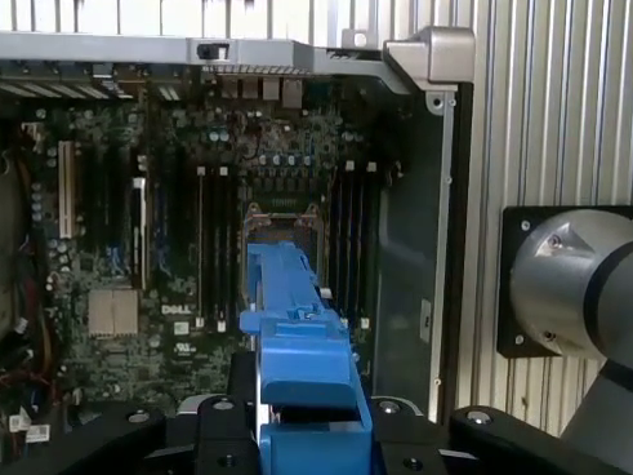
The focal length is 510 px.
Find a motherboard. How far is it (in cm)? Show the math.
Pixel: (203, 145)
Edges: (42, 262), (377, 211)
Size in pixels = sqrt((377 - 42)^2 + (262 - 211)^2) = 339 px
Physical size: about 31.8 cm
Depth = focal length * physical size / size in pixels = 510 * 31.8 / 339 = 47.8 cm
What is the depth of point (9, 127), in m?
0.424
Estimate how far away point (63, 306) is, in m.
0.478
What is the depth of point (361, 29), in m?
0.497
